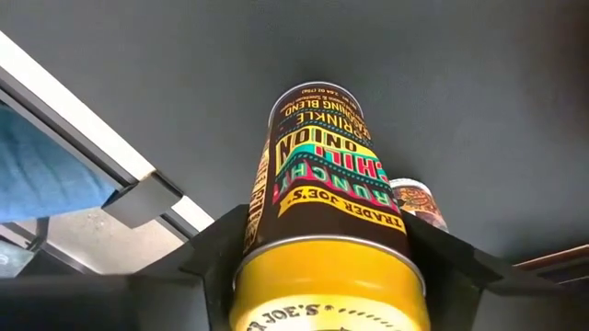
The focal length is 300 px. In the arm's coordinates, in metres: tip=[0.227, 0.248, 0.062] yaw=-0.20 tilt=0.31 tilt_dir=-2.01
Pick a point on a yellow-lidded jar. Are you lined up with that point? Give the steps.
Yellow-lidded jar: at (327, 233)
Spot straight below the gripper: (324, 128)
Error right in the picture: about -0.001 m
Error up in the picture: about 0.029 m, after correcting for the viewing angle (in raw pixels, the point is below the landing spot)
Picture right, in the arm's axes = (cos(yaw), sin(yaw)) = (cos(-0.20), sin(-0.20)) = (0.980, -0.199)
Picture up, in the arm's axes = (-sin(yaw), cos(yaw)) = (0.199, 0.980)
Move = error right * picture right + error up * picture up = -0.001 * (0.980, -0.199) + 0.029 * (0.199, 0.980) = (0.005, 0.029) m
New position = tip + move = (0.227, 0.248) + (0.005, 0.029) = (0.232, 0.277) m
Distance to move = sqrt(0.005^2 + 0.029^2) = 0.029 m
Lined up (within 0.02 m)? 0.029 >= 0.02, so no
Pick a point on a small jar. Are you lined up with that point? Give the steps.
Small jar: at (416, 204)
Spot straight below the gripper: (324, 128)
Error right in the picture: about 0.050 m
Error up in the picture: about -0.029 m
Picture right, in the arm's axes = (cos(yaw), sin(yaw)) = (cos(-0.20), sin(-0.20)) = (0.980, -0.199)
Picture up, in the arm's axes = (-sin(yaw), cos(yaw)) = (0.199, 0.980)
Move = error right * picture right + error up * picture up = 0.050 * (0.980, -0.199) + (-0.029) * (0.199, 0.980) = (0.043, -0.038) m
New position = tip + move = (0.227, 0.248) + (0.043, -0.038) = (0.270, 0.210) m
Distance to move = sqrt(0.043^2 + (-0.038)^2) = 0.057 m
Lined up (within 0.02 m)? 0.057 >= 0.02, so no
